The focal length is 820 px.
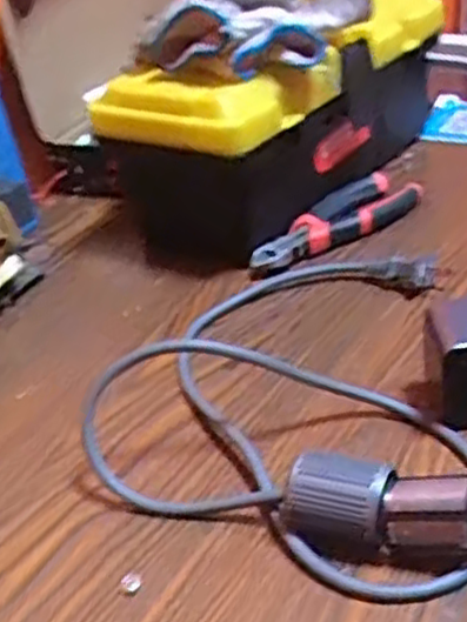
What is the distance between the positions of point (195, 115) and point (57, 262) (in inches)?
6.77

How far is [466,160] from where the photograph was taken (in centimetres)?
71.4

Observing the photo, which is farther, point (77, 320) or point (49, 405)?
point (77, 320)

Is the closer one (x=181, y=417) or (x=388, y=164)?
(x=181, y=417)

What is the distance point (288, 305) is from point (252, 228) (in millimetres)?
194

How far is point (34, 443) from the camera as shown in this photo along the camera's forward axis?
47.0cm

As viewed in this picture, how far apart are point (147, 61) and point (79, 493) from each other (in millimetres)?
321

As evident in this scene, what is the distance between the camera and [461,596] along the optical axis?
33.4cm

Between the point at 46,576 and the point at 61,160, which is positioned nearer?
the point at 46,576

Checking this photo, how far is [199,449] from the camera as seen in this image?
44.6 cm

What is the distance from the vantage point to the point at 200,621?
1.147 ft

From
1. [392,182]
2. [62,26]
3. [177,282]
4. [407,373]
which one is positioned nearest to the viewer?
[407,373]

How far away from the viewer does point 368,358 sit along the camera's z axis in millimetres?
500

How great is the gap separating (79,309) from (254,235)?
202 mm

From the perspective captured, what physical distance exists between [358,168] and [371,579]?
17.42 inches

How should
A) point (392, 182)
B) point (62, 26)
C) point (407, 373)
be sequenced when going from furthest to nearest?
point (62, 26)
point (392, 182)
point (407, 373)

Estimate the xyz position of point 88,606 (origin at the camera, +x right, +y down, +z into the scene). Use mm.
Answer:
(-67, 135, 367)

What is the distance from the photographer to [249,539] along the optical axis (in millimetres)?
387

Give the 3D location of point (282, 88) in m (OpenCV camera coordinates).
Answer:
(0.034, -0.143, 0.571)

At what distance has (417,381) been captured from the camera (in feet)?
1.547

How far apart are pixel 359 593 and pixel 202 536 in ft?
0.283

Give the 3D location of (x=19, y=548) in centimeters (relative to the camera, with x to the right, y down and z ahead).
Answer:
(-10.7, 11.8, 40.5)

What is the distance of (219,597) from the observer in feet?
1.180
